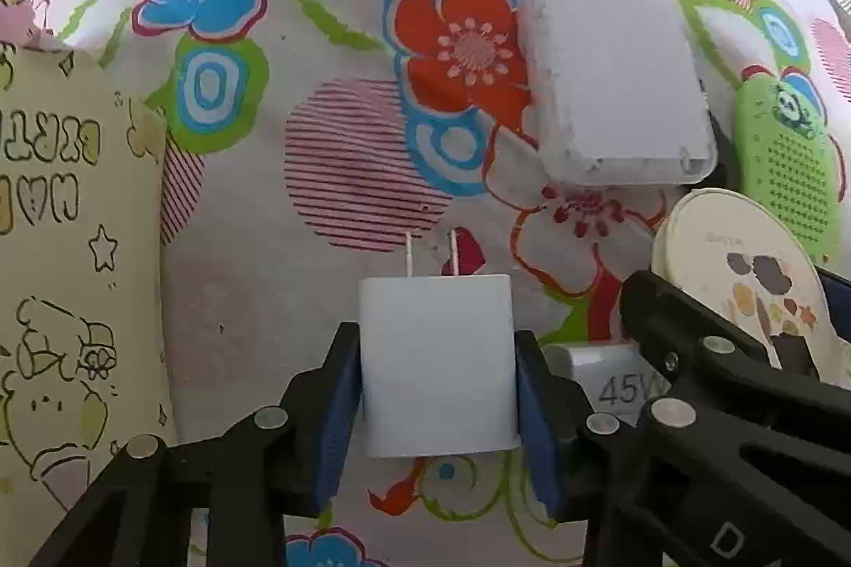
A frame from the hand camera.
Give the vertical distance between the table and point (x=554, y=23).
0.028 meters
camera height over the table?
0.138 meters
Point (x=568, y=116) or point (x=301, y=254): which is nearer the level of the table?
point (x=301, y=254)
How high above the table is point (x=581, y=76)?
0.028 meters
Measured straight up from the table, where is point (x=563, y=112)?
0.028 meters
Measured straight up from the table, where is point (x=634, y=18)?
0.029 meters
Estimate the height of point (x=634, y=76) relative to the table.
0.029 meters
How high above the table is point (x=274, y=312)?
0.000 meters
